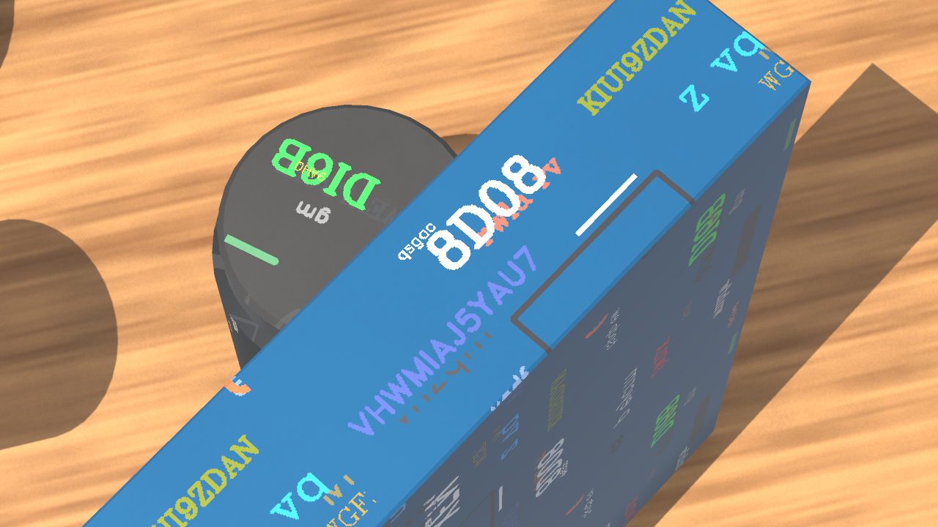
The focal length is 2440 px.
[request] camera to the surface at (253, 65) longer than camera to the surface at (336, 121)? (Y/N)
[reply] Y
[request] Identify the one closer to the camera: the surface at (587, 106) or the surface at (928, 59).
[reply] the surface at (587, 106)
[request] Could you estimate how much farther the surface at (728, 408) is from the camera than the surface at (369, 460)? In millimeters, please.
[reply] around 288 millimetres
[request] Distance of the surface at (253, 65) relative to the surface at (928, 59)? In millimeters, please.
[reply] around 244 millimetres
